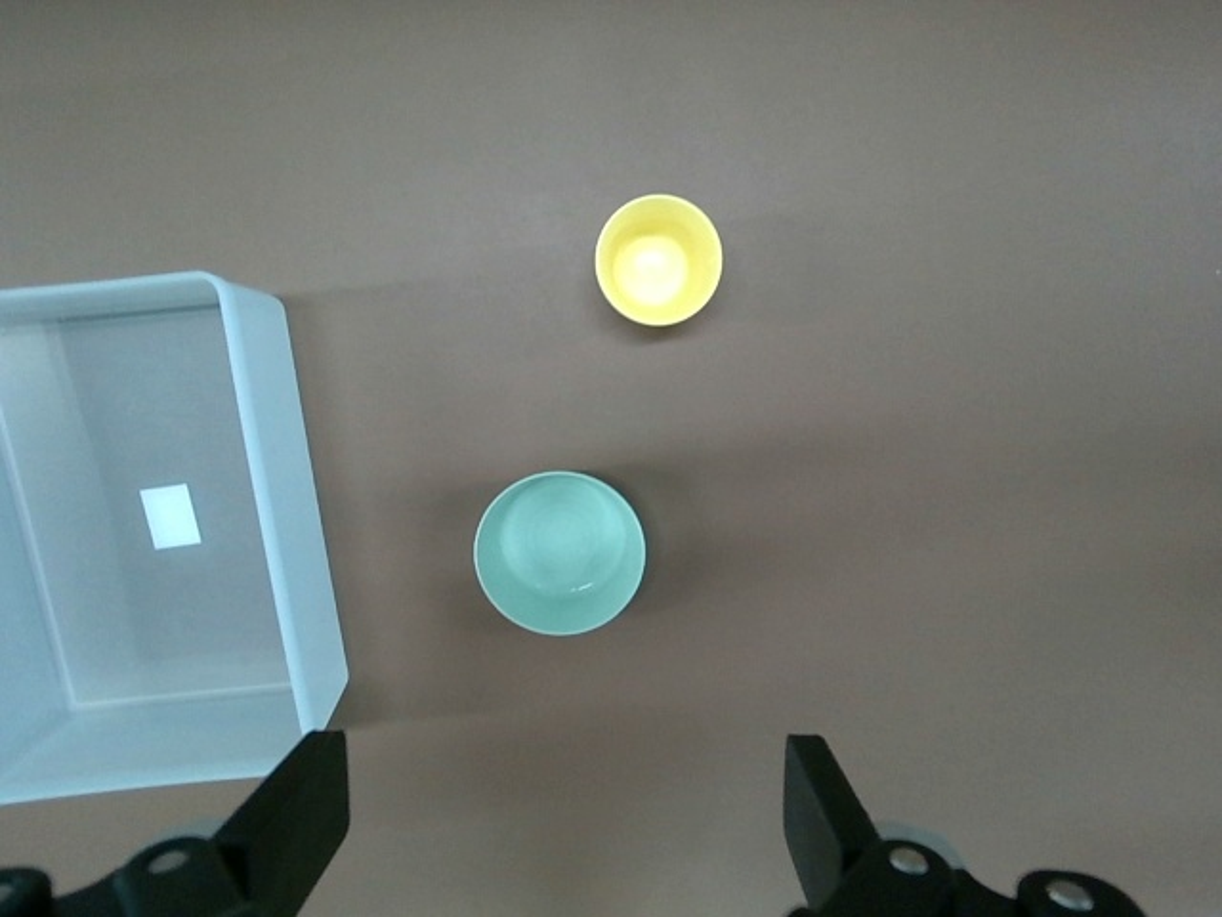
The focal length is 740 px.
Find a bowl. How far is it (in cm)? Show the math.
Position in the image: (562, 553)
Edge pixels: (474, 553), (646, 553)
Size in pixels = 646 - 474 = 172 px
Physical size ≈ 12.5 cm
Depth = focal length * physical size / size in pixels = 740 * 12.5 / 172 = 53.8 cm
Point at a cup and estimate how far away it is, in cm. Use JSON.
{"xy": [659, 260], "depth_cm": 52.4}
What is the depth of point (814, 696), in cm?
60.0
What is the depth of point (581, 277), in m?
0.529
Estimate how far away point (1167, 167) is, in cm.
52.1
